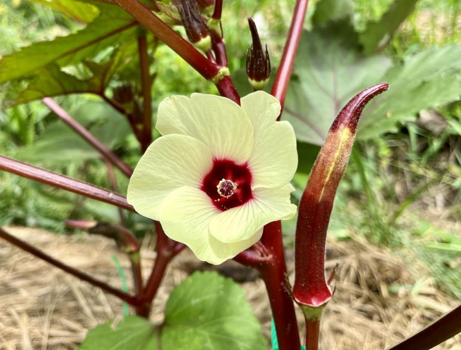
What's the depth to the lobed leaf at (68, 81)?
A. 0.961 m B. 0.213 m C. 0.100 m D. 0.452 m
D. 0.452 m
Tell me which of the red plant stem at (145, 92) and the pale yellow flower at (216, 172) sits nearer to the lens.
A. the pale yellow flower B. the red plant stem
A. the pale yellow flower
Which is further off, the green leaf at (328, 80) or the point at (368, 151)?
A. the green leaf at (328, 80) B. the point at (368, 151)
B. the point at (368, 151)
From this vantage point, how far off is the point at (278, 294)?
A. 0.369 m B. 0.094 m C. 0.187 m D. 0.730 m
A. 0.369 m
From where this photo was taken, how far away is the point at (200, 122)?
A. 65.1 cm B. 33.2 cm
B. 33.2 cm
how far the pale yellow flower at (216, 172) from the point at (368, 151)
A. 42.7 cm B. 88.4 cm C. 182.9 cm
A. 42.7 cm
